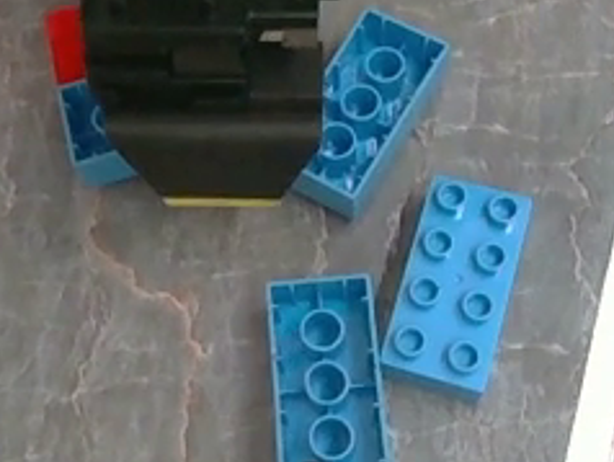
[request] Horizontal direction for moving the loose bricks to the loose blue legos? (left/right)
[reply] left
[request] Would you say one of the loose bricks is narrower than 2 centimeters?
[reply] no
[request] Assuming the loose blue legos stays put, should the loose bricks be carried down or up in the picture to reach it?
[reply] down
